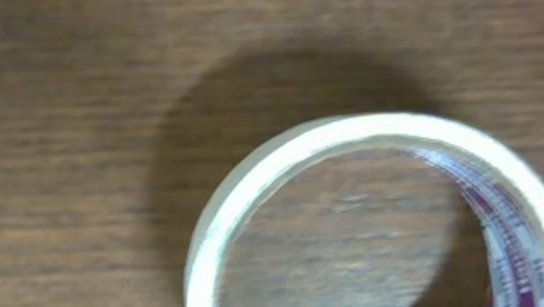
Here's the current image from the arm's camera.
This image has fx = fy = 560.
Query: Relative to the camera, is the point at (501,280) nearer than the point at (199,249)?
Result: No
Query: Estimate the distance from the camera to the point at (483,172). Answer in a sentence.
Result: I'd estimate 143mm.
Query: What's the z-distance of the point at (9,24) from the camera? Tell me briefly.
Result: 137mm or so.
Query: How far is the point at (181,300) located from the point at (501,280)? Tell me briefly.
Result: Just about 85mm.
